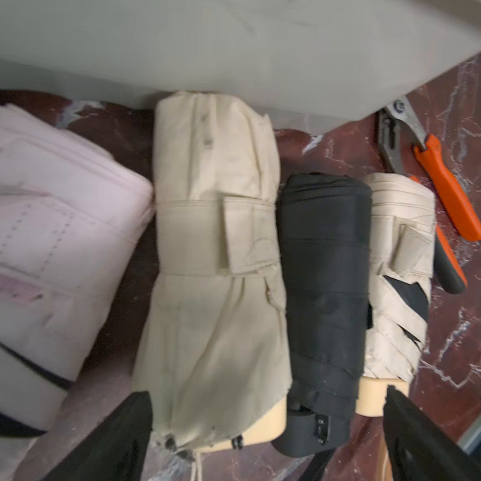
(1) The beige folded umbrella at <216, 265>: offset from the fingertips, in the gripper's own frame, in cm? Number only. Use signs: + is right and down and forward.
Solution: [-2.1, -2.5, 4.4]
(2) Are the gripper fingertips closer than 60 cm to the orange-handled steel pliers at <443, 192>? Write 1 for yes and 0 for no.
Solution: 1
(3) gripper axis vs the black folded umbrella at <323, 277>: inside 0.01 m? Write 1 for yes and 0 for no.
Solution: 0
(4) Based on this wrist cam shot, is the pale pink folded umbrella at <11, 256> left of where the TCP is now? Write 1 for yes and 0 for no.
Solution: 1
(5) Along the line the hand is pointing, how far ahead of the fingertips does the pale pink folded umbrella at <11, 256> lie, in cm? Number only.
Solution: 2.5
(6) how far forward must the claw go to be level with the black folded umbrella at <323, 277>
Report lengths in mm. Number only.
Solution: 73
